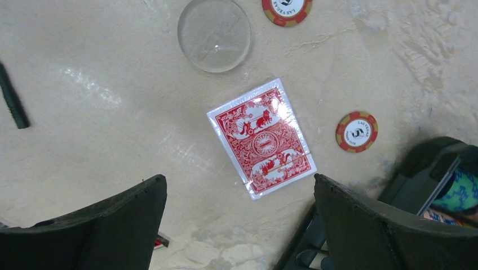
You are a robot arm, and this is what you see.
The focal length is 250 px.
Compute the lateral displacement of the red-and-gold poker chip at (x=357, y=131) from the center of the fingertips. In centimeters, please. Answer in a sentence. The lateral shift required before the jaws line up with the red-and-gold poker chip at (x=357, y=131) is 10.8cm right.
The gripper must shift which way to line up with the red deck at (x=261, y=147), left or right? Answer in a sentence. Measured against the claw, the red deck at (x=261, y=147) lies right.
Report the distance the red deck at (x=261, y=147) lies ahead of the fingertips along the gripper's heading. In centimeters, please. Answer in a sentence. Moving straight along its axis, the tool tip reaches the level of the red deck at (x=261, y=147) after 6.3cm.
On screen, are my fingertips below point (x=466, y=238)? No.
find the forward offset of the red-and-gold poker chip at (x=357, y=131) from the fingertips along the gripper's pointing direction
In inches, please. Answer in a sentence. The along-axis distance from the fingertips to the red-and-gold poker chip at (x=357, y=131) works out to 3.1in.
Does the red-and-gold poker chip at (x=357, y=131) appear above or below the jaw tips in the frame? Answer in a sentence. In the frame, the red-and-gold poker chip at (x=357, y=131) is above the jaw tips.
